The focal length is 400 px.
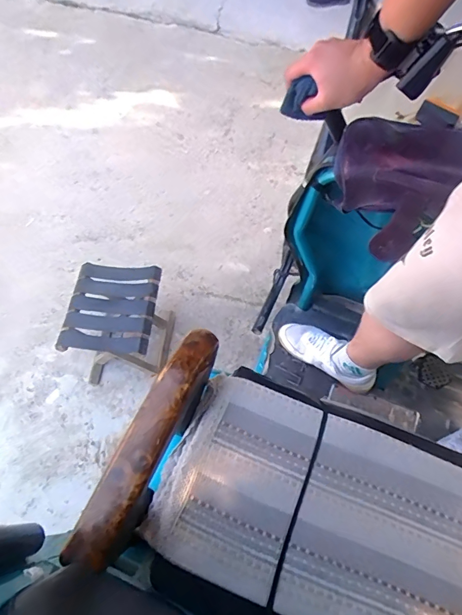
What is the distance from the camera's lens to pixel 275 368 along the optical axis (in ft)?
3.45

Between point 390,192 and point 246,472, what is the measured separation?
19.56 inches

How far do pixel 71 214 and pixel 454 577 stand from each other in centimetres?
159.6

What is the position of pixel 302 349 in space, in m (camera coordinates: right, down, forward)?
(0.184, 0.110, 1.027)

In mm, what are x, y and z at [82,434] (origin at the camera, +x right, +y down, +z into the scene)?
(-458, 392, 1216)

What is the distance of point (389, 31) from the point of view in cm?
45.5

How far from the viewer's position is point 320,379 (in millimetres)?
1033

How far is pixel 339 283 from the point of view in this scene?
1.09 metres

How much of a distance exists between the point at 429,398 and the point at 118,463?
0.85m

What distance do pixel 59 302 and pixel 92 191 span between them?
20.31 inches

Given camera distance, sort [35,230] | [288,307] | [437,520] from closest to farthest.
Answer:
[437,520] → [288,307] → [35,230]

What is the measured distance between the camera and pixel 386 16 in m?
0.45

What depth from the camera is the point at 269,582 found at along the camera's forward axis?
1.675 ft

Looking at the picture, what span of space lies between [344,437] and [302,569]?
0.615 feet

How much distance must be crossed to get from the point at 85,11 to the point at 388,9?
215.4cm

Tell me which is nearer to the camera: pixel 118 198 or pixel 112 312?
pixel 112 312

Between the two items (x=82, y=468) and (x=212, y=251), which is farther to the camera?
(x=212, y=251)

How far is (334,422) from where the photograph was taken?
0.61 meters

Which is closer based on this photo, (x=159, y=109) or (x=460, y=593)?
(x=460, y=593)

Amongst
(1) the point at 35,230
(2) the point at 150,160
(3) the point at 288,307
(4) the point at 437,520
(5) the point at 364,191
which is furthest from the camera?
(2) the point at 150,160

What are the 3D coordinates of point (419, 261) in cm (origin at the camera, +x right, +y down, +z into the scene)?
(26.9, -6.5, 56.5)

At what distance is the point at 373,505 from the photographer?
1.881 feet

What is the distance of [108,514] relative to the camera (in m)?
0.45
